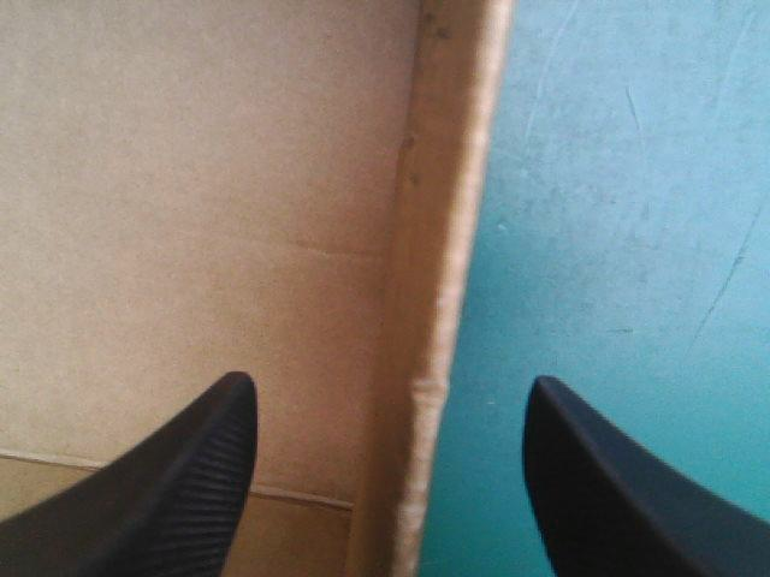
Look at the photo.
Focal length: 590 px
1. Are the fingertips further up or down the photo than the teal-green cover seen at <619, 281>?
Down
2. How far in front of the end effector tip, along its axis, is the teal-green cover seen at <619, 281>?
Approximately 5.8 centimeters
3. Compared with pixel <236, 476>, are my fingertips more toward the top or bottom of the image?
Top
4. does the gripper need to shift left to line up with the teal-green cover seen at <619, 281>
No
